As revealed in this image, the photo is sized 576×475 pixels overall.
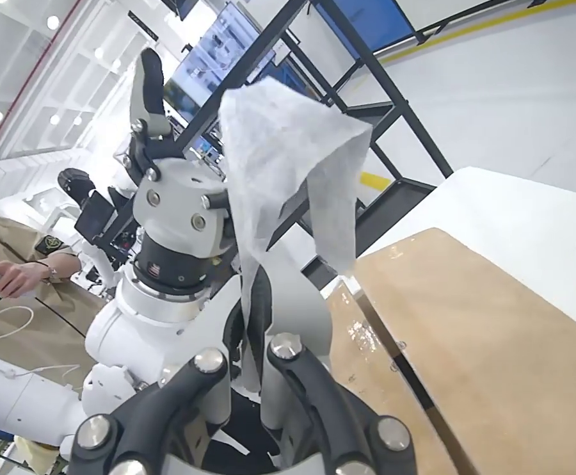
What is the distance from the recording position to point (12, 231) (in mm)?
763

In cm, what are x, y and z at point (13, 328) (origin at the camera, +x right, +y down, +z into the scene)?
(-64.2, 21.5, 63.1)

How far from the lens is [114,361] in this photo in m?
0.254

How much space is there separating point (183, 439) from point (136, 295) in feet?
0.637

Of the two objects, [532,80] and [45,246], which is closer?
[45,246]

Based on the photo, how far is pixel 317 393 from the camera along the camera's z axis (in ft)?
0.238

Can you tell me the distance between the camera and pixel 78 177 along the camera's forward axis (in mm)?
1556

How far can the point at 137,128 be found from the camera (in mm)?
209

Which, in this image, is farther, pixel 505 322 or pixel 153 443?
pixel 505 322

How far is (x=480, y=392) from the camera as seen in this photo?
21.2 centimetres

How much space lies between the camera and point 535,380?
20.5cm

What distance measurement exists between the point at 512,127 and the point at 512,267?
1421 millimetres

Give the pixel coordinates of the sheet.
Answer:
(285,158)

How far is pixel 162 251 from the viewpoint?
0.739ft

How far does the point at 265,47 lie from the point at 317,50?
356.4 cm

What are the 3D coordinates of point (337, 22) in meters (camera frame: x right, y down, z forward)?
(0.106, -0.457, 0.683)

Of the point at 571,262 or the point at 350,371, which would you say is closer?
the point at 350,371
